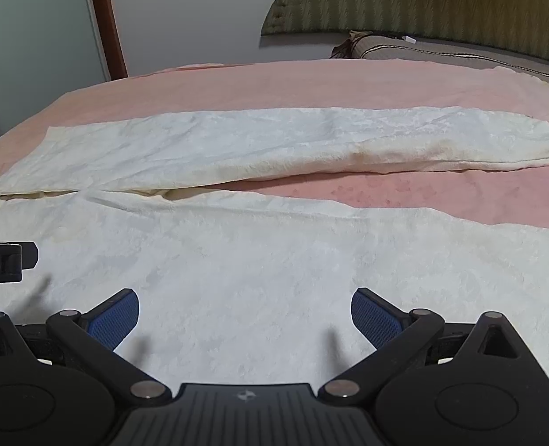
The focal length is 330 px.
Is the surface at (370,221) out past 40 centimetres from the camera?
no
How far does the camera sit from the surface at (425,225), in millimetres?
207 millimetres
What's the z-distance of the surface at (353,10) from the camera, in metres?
1.134 metres
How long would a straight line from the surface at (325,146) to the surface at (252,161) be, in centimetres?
6.0 centimetres
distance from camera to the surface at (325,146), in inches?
10.2 inches
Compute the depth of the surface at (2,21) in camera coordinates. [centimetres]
66.3 centimetres
